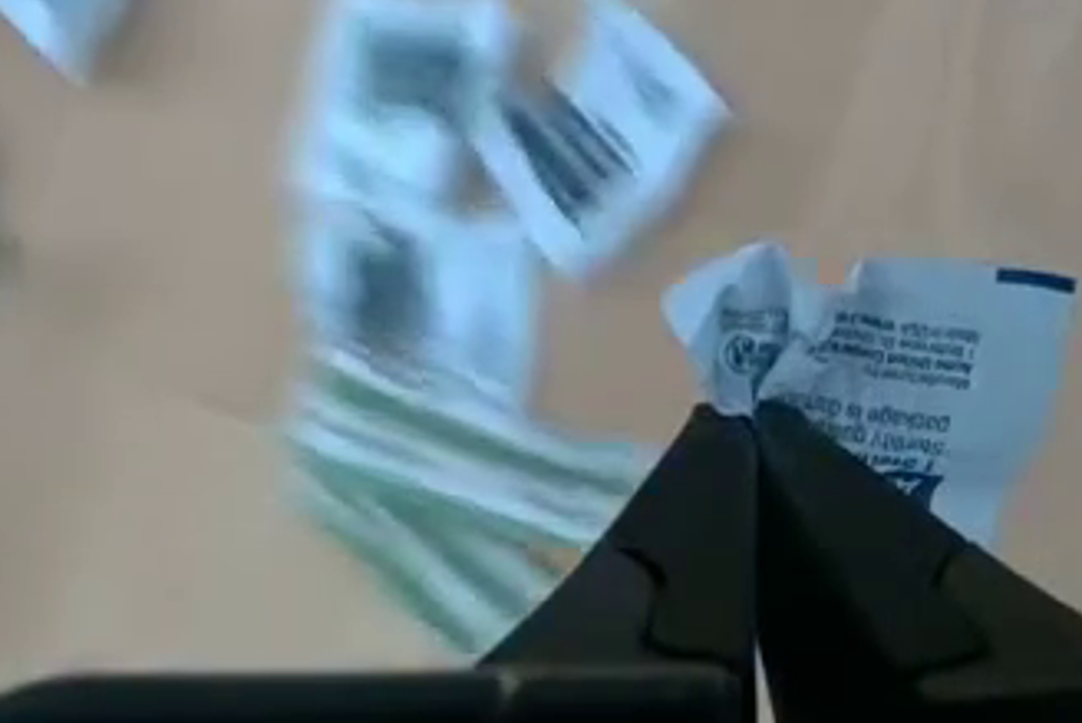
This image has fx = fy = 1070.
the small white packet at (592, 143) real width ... 5.2cm
